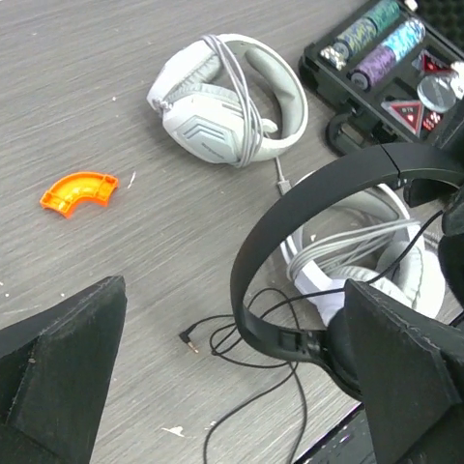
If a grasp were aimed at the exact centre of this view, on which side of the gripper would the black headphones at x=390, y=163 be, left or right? Right
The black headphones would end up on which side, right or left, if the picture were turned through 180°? Left
